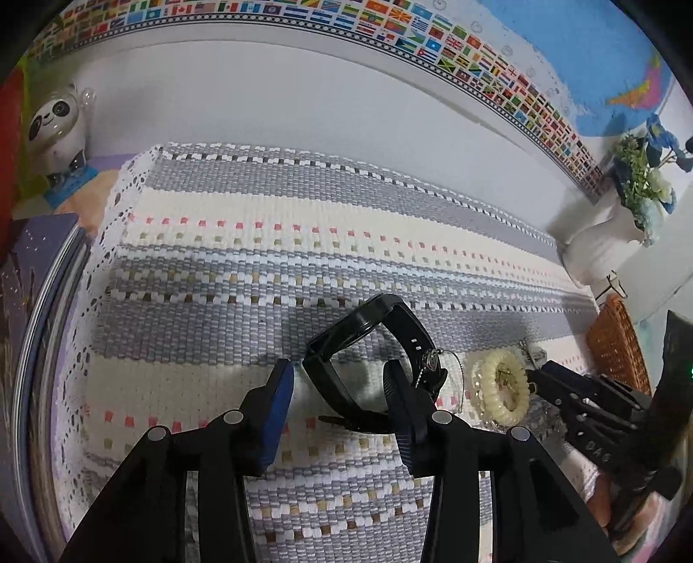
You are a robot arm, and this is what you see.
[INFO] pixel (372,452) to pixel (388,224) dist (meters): 0.164
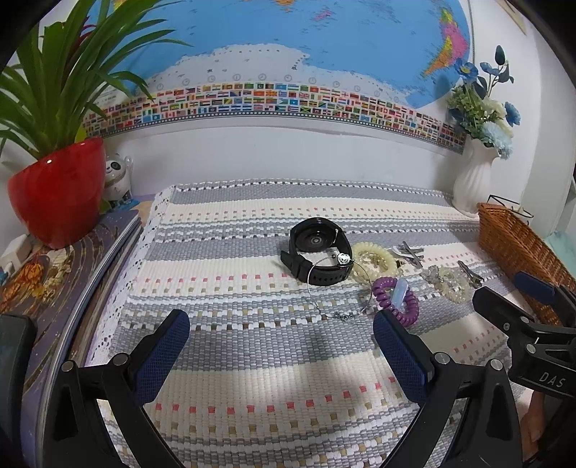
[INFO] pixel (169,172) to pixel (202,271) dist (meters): 0.245
